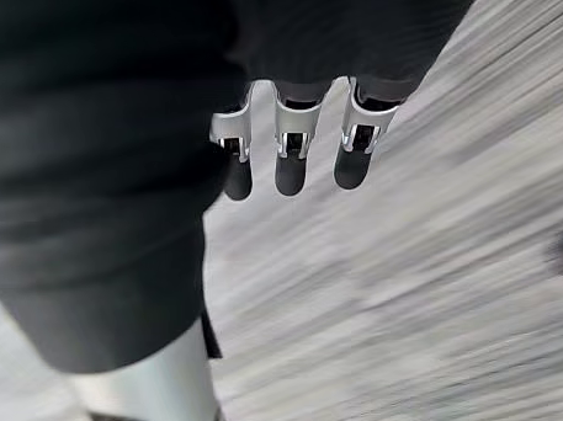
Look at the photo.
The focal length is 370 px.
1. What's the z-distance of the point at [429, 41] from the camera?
About 9.1 centimetres
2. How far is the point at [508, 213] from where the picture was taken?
About 56.7 centimetres
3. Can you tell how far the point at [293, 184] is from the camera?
About 23.4 centimetres
